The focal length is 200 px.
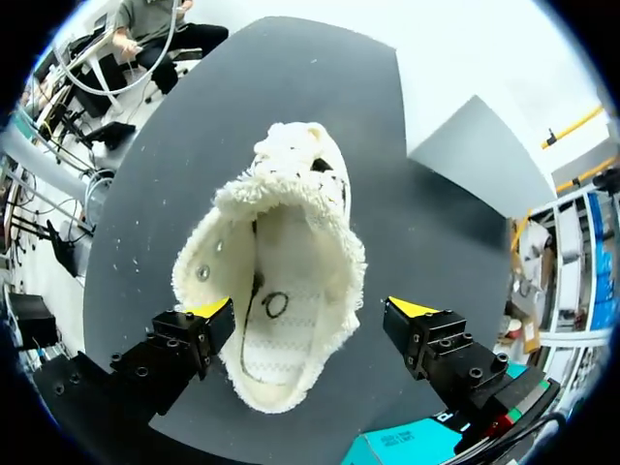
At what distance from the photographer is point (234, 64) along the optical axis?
0.788 ft

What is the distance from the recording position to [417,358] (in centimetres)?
6.7

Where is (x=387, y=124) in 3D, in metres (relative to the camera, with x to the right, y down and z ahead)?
(0.110, -0.155, 0.256)

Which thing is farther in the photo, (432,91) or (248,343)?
(432,91)

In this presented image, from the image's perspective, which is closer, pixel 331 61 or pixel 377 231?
pixel 377 231

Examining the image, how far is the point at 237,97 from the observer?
8.82 inches

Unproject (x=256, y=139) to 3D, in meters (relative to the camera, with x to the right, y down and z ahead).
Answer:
(-0.063, -0.104, 0.214)

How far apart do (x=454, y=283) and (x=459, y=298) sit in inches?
1.06

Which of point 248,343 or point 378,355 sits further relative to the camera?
point 378,355

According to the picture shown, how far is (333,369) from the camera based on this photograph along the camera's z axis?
0.177m

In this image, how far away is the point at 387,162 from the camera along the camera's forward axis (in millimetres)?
239

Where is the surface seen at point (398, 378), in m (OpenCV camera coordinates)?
(0.107, 0.180, 0.185)

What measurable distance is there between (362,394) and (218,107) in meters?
0.401

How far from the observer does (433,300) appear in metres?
0.212

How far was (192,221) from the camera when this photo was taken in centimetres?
18.4

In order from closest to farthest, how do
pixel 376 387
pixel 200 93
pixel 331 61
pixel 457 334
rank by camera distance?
pixel 457 334 → pixel 376 387 → pixel 200 93 → pixel 331 61

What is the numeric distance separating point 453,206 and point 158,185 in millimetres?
392

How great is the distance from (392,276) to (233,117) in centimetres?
26.8

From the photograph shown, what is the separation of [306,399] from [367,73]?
0.496 m

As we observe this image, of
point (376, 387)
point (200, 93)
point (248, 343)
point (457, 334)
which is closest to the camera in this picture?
point (457, 334)

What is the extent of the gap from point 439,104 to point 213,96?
0.299 m

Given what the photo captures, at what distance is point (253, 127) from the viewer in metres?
0.217

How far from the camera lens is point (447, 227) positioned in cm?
23.8
